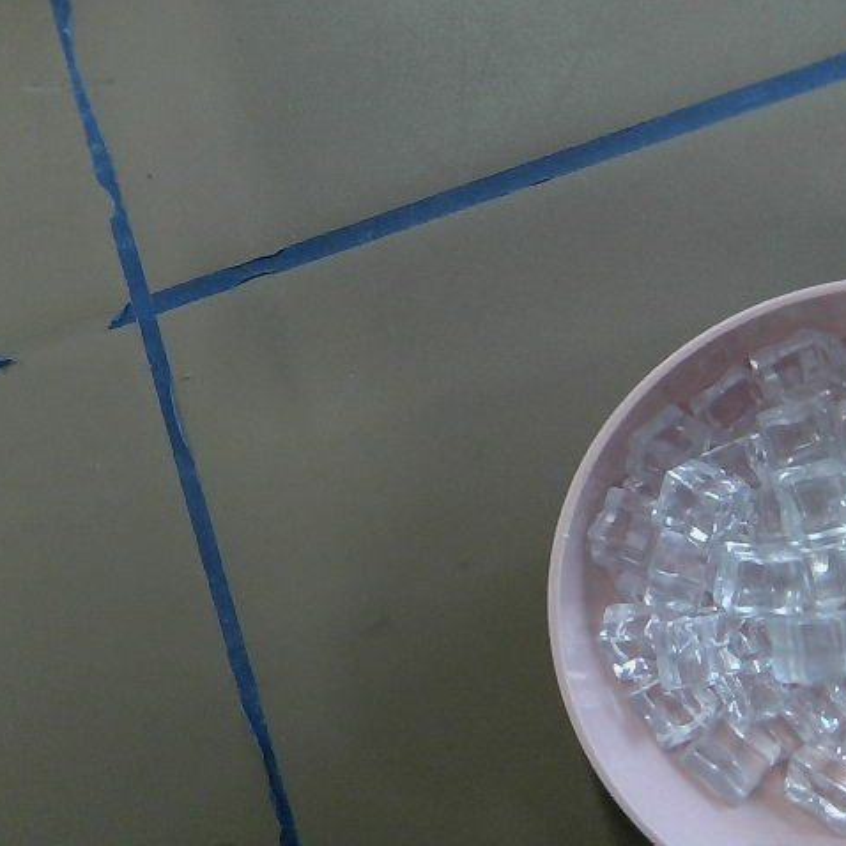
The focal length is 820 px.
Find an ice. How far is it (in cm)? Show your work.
Position in the image: (827, 784)
Endpoints: (809, 814), (845, 759)
Size in pixels = √((845 - 809)² + (814 - 759)²) = 66 px
Real size ≈ 2.4 cm
Distance from the camera = focal length · real size / size in pixels = 820 · 2.4 / 66 = 29.8 cm
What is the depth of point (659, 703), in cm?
30.2
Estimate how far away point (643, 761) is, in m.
0.29
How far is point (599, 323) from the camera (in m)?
0.35
